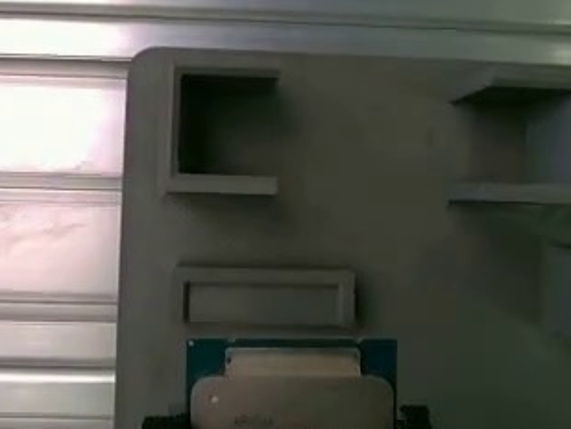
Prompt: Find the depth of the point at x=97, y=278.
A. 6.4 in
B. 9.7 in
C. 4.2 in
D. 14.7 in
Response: B

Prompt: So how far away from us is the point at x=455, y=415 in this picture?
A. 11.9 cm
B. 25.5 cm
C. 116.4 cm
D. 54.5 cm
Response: B

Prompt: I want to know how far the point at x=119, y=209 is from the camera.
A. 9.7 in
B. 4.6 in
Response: A

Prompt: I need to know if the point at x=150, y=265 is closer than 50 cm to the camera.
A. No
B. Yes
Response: B

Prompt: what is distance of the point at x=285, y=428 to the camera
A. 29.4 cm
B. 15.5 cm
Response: B

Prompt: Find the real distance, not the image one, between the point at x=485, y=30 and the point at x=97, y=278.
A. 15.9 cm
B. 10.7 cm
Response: A

